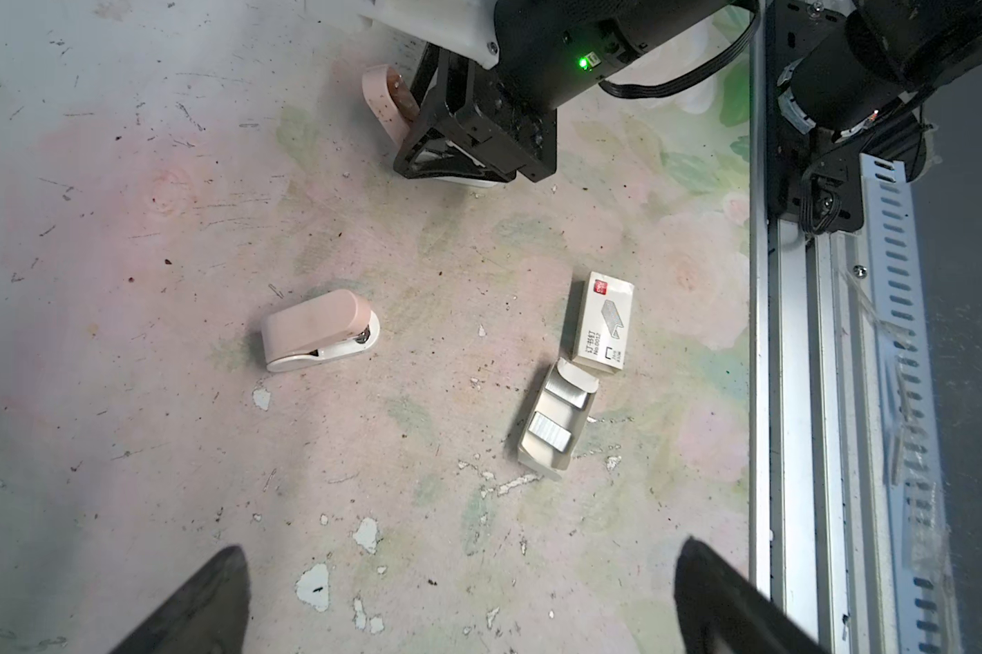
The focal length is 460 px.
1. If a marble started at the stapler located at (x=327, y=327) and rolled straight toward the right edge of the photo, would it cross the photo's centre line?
yes
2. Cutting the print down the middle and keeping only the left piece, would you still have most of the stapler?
yes
